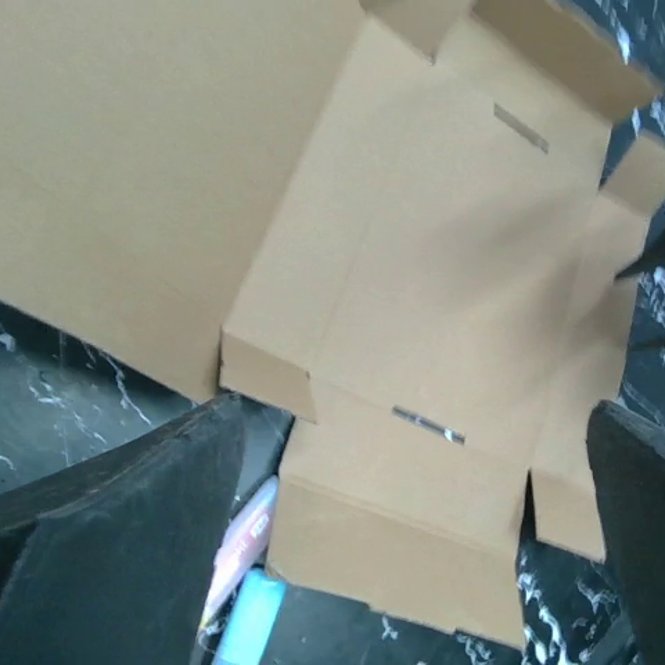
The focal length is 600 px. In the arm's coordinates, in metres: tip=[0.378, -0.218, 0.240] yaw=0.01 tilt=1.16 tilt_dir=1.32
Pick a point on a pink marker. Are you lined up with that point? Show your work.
Pink marker: at (248, 534)
Where the gripper would land, going straight down: (219, 439)
Offset right in the picture ~ 0.017 m
Offset up in the picture ~ -0.051 m
Picture right, in the arm's axes = (cos(yaw), sin(yaw)) = (cos(0.01), sin(0.01)) = (1.000, 0.010)
Picture up, in the arm's axes = (-sin(yaw), cos(yaw)) = (-0.010, 1.000)
Move = offset right * picture right + offset up * picture up = 0.017 * (1.000, 0.010) + (-0.051) * (-0.010, 1.000) = (0.018, -0.051) m
Target = tip + move = (0.378, -0.218) + (0.018, -0.051) = (0.396, -0.269) m
Distance to move = sqrt(0.018**2 + (-0.051)**2) = 0.054 m
Lined up (within 0.02 m)? 0.054 >= 0.02, so no
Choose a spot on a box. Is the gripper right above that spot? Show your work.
Box: at (268, 180)
Where the gripper would land, going straight down: (219, 439)
Offset right in the picture ~ 0.014 m
Offset up in the picture ~ 0.155 m
Picture right, in the arm's axes = (cos(yaw), sin(yaw)) = (cos(0.01), sin(0.01)) = (1.000, 0.010)
Picture up, in the arm's axes = (-sin(yaw), cos(yaw)) = (-0.010, 1.000)
Move = offset right * picture right + offset up * picture up = 0.014 * (1.000, 0.010) + 0.155 * (-0.010, 1.000) = (0.012, 0.155) m
Target = tip + move = (0.378, -0.218) + (0.012, 0.155) = (0.390, -0.063) m
Distance to move = sqrt(0.012**2 + 0.155**2) = 0.155 m
Lined up (within 0.02 m)? 0.155 >= 0.02, so no
